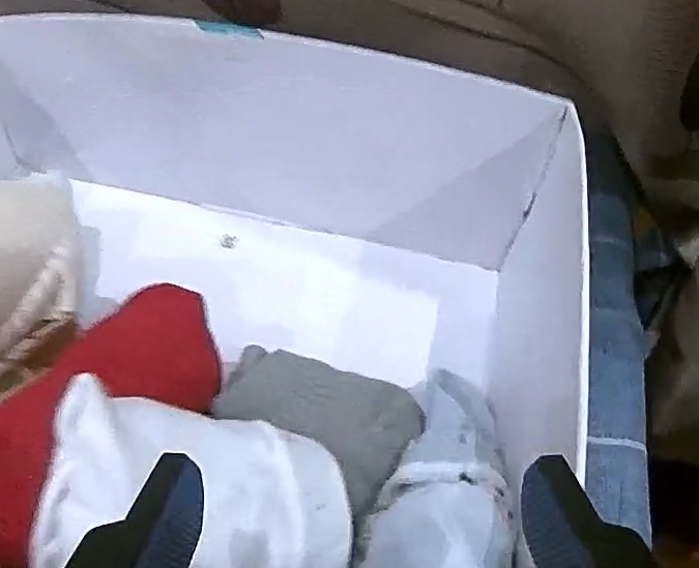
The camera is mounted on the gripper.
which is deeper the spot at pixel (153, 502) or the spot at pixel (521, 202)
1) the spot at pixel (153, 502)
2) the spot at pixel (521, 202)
2
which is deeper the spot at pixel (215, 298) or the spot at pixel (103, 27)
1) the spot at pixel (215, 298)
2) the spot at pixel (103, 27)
1
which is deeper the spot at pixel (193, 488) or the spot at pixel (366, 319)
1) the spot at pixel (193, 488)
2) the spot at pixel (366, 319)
2
